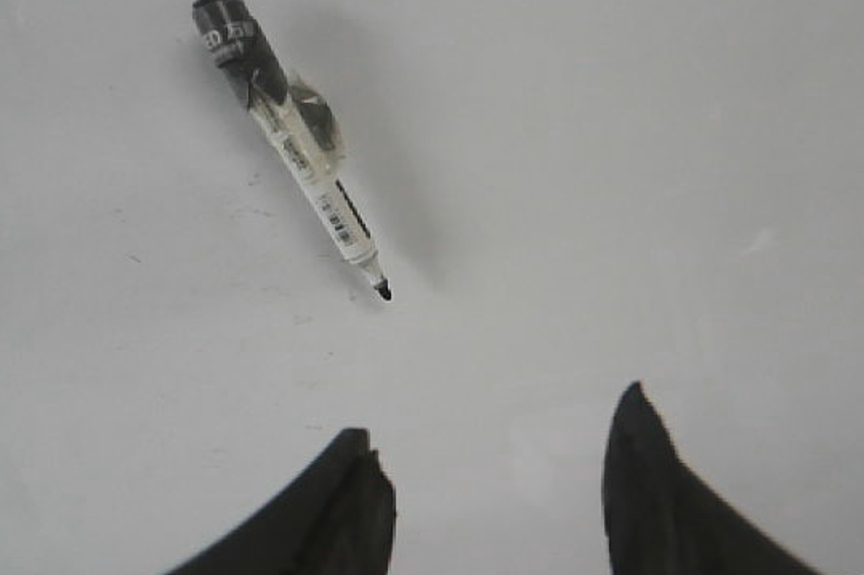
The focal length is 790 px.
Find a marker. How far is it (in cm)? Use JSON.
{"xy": [295, 119], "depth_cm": 30.2}
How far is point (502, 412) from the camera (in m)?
0.38
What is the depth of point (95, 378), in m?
0.36
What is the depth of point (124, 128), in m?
0.32
